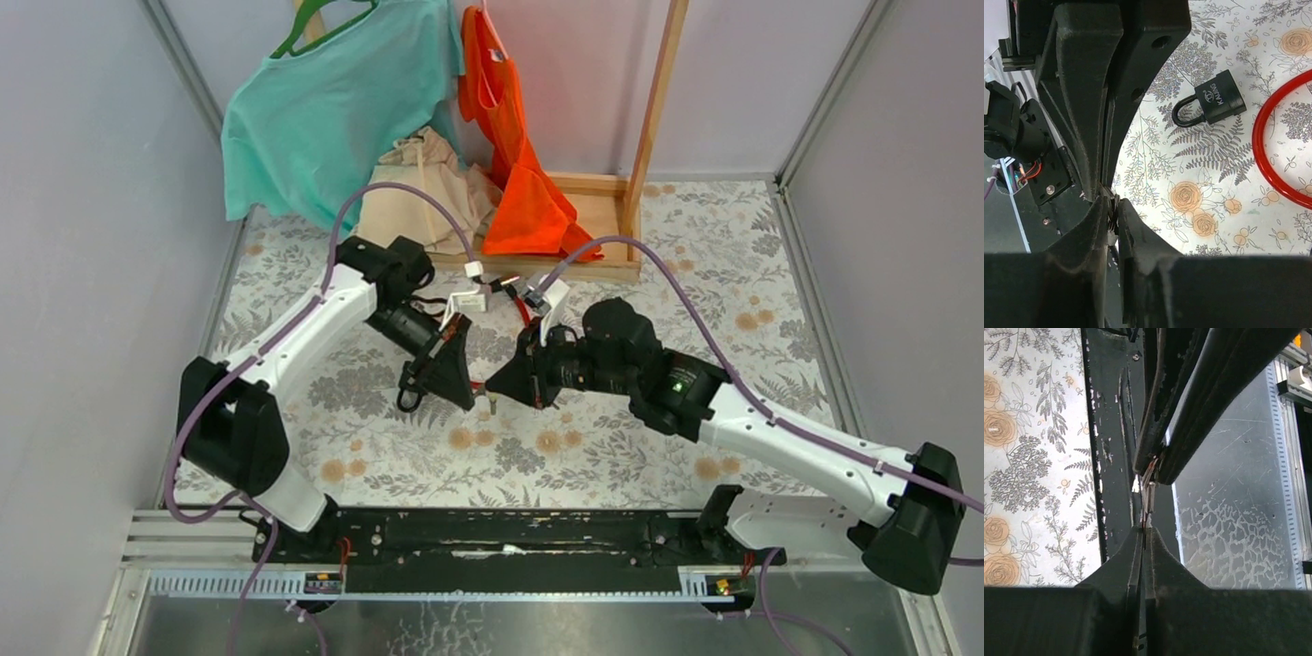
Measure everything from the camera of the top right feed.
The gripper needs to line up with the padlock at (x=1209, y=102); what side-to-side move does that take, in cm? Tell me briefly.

From here, 11.7cm right.

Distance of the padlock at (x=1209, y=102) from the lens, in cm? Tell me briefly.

Maybe 36.5cm.

